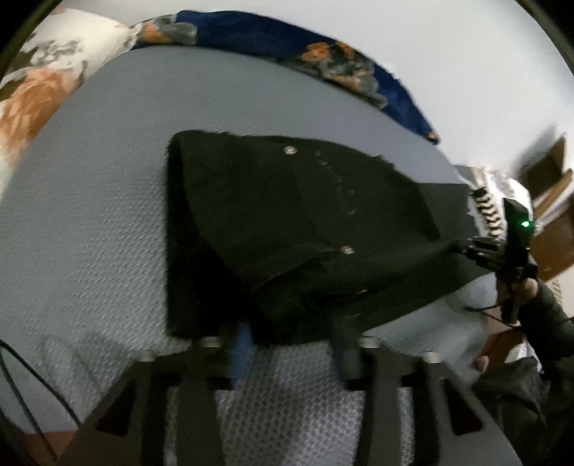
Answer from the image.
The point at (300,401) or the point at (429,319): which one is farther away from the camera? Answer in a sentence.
Between the point at (300,401) and the point at (429,319), the more distant from the lens is the point at (429,319).
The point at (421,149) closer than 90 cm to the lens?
Yes.
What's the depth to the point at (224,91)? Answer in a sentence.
Looking through the camera, the point at (224,91) is about 27.1 cm away.
